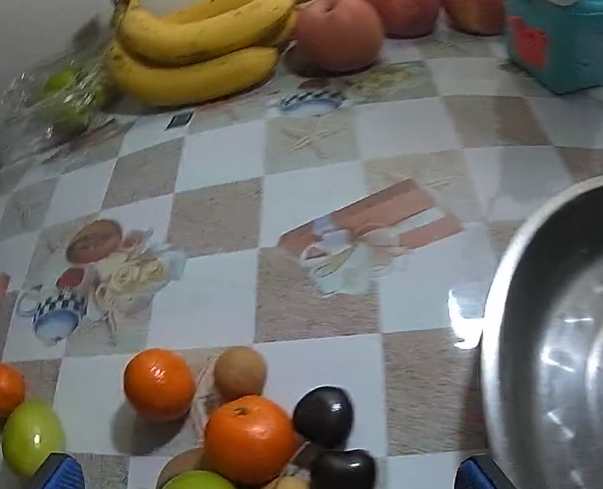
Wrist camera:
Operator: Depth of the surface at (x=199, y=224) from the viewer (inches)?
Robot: About 11.5 inches
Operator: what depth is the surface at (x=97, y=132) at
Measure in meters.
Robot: About 0.412 meters
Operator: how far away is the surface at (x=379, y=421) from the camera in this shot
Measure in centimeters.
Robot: About 19.1 centimeters
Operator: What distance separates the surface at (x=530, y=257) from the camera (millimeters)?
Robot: About 193 millimeters
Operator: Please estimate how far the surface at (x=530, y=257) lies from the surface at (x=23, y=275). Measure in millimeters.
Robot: About 354 millimeters
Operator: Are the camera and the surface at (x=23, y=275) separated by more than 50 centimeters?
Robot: Nope
